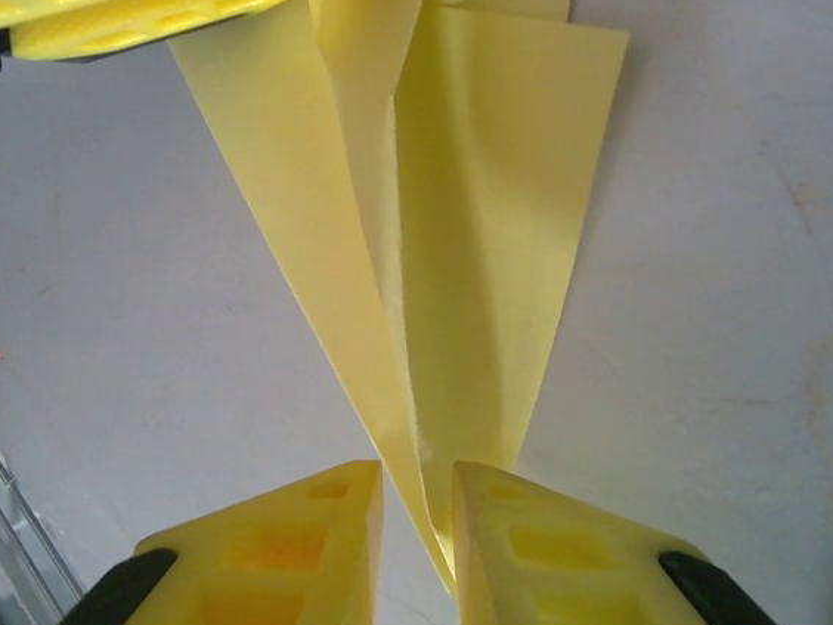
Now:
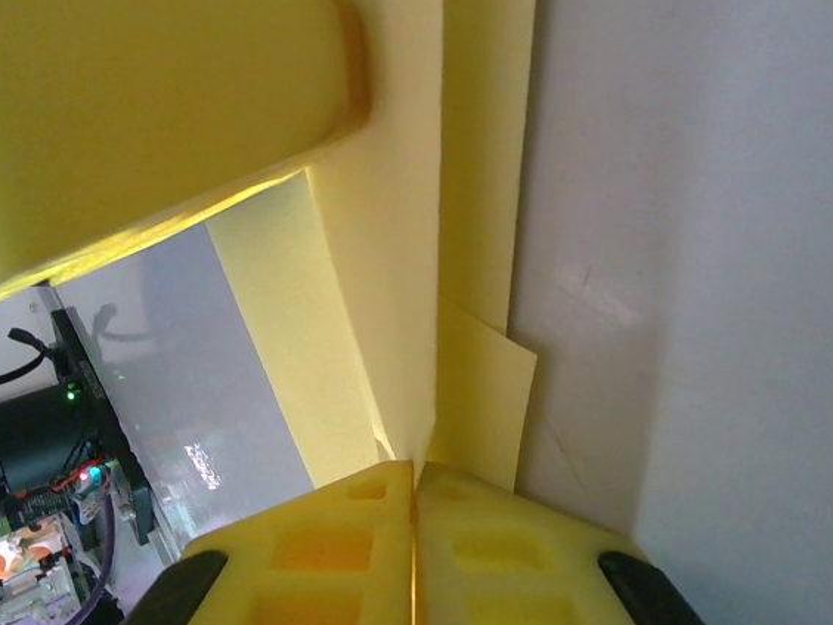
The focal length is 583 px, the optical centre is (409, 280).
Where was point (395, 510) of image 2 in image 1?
on the gripper
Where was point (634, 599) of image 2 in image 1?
on the gripper
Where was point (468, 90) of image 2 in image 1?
out of view
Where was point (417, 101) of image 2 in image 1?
out of view
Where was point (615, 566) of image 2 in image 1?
on the gripper
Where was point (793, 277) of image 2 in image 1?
out of view
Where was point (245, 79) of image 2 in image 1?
out of view
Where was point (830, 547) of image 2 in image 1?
out of view
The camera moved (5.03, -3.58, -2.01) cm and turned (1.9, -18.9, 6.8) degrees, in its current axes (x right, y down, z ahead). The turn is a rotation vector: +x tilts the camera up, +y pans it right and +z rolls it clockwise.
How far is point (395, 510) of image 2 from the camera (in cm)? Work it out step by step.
In image 1: it moves with the camera, so can't triangulate
Estimated depth ≈ 7.3 cm
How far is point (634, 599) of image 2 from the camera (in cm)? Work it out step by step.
In image 1: it moves with the camera, so can't triangulate
Estimated depth ≈ 5.6 cm
